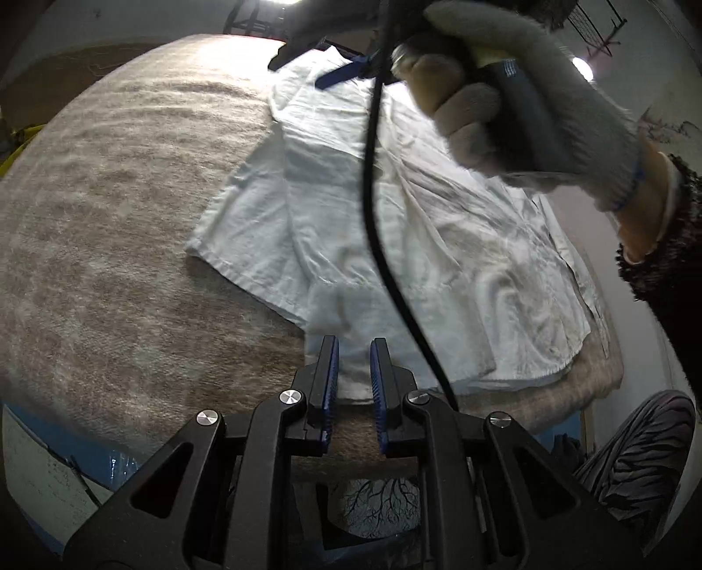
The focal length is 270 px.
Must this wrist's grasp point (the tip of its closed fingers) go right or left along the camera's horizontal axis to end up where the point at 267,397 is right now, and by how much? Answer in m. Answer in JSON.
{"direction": "left", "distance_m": 0.040}

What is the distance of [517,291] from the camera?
232mm

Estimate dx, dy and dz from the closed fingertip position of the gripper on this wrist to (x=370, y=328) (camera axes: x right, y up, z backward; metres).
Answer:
(0.011, 0.008, -0.016)

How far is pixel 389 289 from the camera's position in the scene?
15.5cm

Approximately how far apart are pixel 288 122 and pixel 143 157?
128 mm

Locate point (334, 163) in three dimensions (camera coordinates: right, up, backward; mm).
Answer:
(-13, 91, -198)

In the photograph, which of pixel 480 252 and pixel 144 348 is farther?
pixel 480 252

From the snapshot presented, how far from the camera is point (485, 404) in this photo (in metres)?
0.166

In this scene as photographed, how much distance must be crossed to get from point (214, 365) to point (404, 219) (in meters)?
0.158

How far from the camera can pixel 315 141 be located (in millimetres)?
197

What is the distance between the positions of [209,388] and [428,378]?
12.0 centimetres

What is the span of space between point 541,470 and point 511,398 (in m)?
0.162

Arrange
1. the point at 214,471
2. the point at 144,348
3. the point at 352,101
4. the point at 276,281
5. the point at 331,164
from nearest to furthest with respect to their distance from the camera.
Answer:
the point at 214,471, the point at 144,348, the point at 276,281, the point at 331,164, the point at 352,101

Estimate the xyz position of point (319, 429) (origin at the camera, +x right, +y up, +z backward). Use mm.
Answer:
(-10, -45, -71)

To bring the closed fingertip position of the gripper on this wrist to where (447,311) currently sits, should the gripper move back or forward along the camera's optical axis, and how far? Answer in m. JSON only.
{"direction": "forward", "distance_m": 0.036}

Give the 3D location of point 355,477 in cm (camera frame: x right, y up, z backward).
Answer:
(0.2, -10.6, -11.7)

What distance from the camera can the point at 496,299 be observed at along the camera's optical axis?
212 mm

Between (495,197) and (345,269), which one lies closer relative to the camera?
(345,269)

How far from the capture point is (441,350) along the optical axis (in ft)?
0.510

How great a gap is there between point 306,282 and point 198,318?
0.202 feet

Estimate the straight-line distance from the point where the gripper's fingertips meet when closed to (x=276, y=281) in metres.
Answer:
0.054

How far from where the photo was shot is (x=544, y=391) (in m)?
0.197

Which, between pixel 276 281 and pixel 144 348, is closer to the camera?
pixel 144 348

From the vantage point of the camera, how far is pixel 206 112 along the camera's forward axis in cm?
19.0

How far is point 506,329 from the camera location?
7.90 inches

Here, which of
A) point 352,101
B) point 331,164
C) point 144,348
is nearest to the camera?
point 144,348
